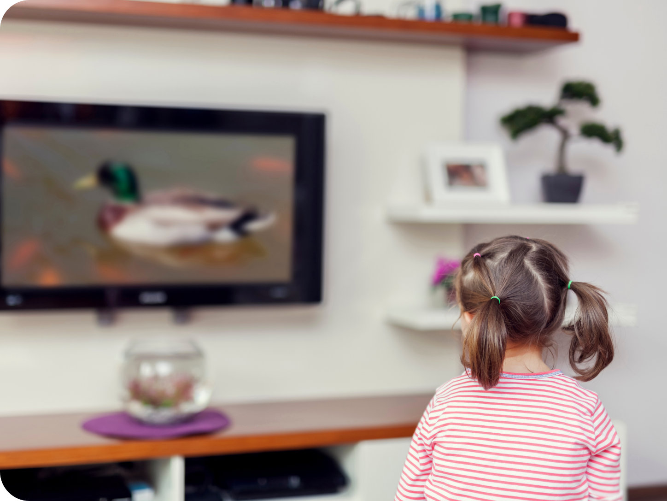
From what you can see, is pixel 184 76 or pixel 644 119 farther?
pixel 644 119

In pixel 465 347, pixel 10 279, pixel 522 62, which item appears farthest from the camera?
pixel 522 62

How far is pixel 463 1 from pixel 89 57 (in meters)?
1.24

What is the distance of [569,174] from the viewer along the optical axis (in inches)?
101

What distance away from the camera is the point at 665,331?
2920mm

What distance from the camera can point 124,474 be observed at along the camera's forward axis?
2227 mm

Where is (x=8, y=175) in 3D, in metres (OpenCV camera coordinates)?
(-0.91, -0.21, 2.18)

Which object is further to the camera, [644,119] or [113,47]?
[644,119]

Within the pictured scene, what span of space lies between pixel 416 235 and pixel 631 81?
1.02 m

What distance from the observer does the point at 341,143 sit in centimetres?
253

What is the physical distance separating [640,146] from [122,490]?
2.13 metres

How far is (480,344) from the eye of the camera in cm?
129

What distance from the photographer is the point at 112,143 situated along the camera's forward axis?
7.41 feet

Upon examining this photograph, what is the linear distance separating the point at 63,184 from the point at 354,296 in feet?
3.19

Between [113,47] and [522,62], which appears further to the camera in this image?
[522,62]

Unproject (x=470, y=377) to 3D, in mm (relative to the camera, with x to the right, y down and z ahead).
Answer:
(251, 233, 1419)

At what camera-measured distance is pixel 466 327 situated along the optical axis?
1.39 meters

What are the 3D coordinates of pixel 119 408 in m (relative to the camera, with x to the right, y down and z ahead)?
(-0.65, 0.48, 2.35)

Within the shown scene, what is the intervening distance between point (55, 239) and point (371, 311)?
102cm

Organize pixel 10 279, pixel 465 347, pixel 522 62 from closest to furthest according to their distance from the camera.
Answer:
pixel 465 347
pixel 10 279
pixel 522 62

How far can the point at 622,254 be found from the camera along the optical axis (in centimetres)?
285

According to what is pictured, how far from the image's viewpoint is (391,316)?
252 cm

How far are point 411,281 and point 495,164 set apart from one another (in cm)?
48
